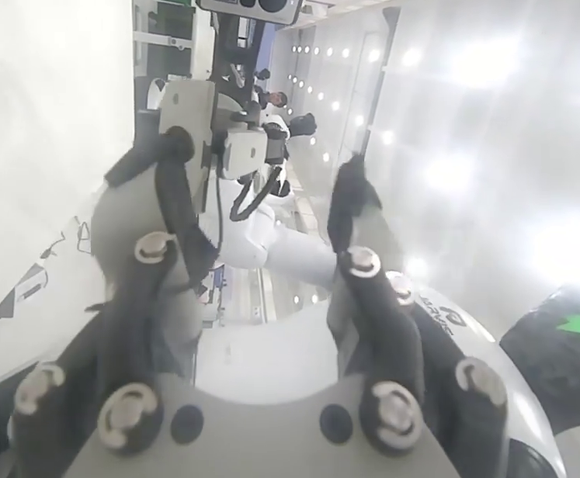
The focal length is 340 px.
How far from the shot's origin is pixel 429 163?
4.598 meters

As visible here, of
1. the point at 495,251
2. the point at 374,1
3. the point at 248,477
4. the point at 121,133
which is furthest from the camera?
the point at 374,1

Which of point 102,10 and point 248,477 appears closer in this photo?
point 248,477

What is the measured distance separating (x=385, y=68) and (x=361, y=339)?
652.0cm

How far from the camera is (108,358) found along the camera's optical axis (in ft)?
0.259

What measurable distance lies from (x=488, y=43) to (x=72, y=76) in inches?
174.73

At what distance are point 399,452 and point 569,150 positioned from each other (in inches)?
137.27

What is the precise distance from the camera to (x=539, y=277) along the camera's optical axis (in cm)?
299.4

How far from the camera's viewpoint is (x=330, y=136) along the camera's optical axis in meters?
6.983

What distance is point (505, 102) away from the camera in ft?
10.851

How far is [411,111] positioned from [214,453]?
563.7 cm

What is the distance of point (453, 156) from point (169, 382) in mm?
4630

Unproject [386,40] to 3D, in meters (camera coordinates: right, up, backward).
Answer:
(1.646, 3.461, -5.532)

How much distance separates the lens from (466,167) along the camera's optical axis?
153.44 inches

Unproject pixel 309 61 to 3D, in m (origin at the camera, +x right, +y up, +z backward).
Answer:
(0.411, 3.986, -7.095)

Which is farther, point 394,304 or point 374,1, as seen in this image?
point 374,1

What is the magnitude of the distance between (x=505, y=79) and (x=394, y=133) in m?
2.167

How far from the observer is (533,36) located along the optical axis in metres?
3.064

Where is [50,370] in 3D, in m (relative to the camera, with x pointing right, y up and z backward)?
(-0.055, -0.029, -0.083)

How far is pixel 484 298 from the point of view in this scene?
381.3 centimetres

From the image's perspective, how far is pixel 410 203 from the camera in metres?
5.140

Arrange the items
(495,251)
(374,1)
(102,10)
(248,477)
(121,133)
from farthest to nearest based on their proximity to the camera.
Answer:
(374,1)
(495,251)
(121,133)
(102,10)
(248,477)

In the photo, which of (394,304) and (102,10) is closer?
(394,304)
